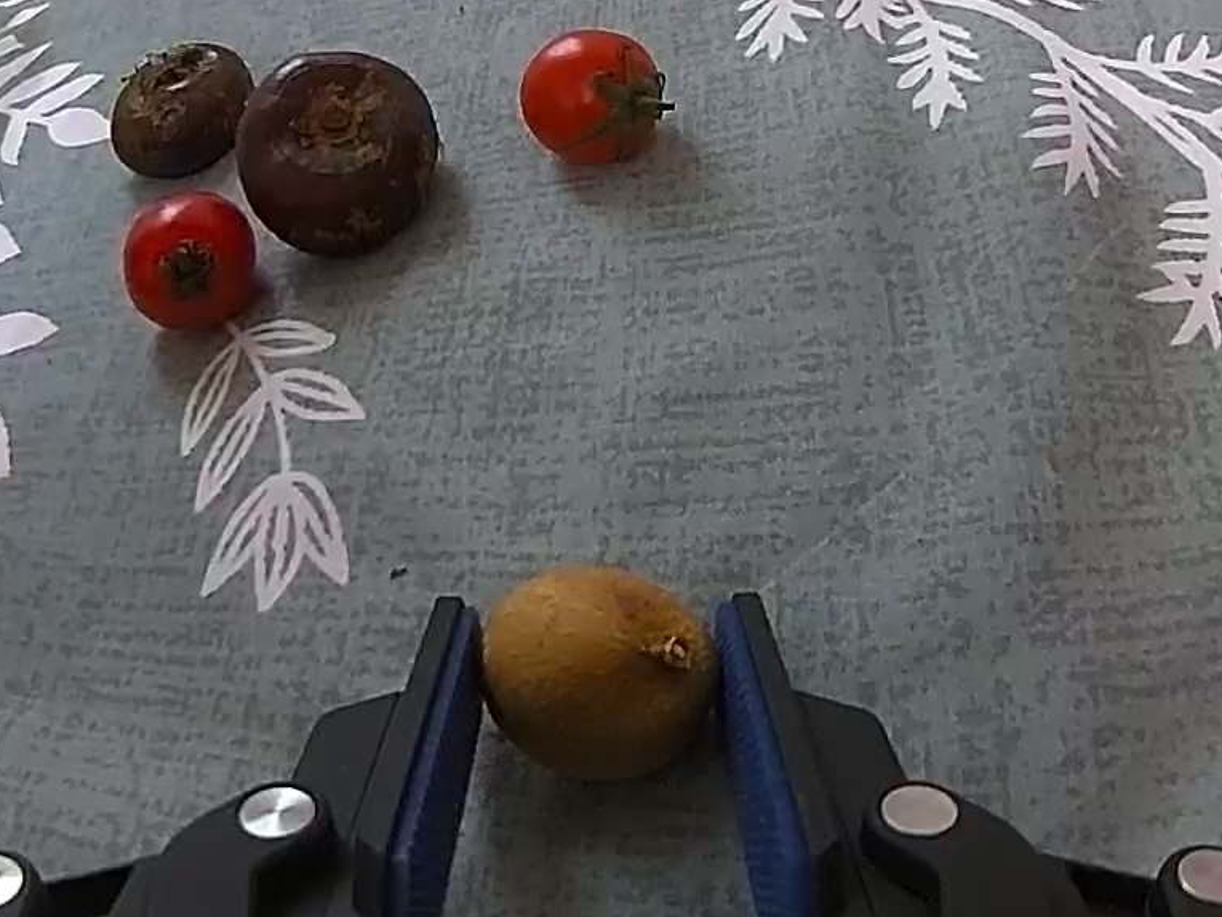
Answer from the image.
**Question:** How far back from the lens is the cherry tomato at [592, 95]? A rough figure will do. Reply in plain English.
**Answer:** Its depth is about 7 inches.

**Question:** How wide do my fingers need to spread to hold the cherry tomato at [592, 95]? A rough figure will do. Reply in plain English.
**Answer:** Roughly 1 inch.

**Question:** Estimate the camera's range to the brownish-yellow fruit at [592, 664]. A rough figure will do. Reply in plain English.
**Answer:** The camera is 4 inches from the brownish-yellow fruit at [592, 664].

